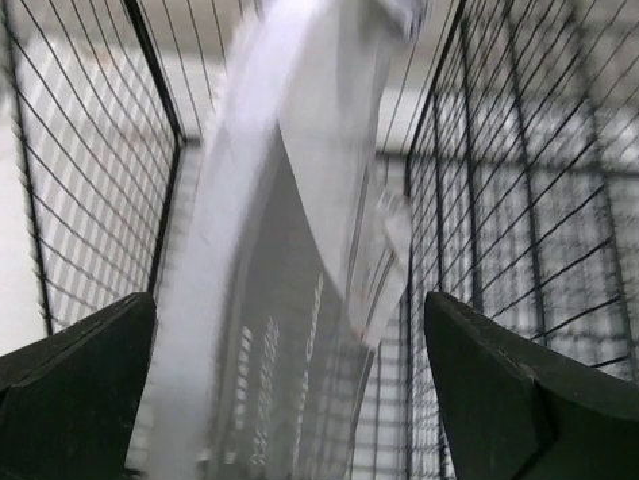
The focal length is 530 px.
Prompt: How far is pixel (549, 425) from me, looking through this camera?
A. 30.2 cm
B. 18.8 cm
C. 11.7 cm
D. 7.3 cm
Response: D. 7.3 cm

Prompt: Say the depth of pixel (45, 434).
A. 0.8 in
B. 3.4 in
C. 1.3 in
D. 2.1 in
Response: B. 3.4 in

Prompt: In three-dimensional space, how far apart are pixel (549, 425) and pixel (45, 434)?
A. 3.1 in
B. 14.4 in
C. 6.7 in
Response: A. 3.1 in

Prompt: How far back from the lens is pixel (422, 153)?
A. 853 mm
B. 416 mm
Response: B. 416 mm

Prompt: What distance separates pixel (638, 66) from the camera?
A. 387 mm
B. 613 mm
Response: A. 387 mm

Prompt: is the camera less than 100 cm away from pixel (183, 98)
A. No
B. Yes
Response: B. Yes

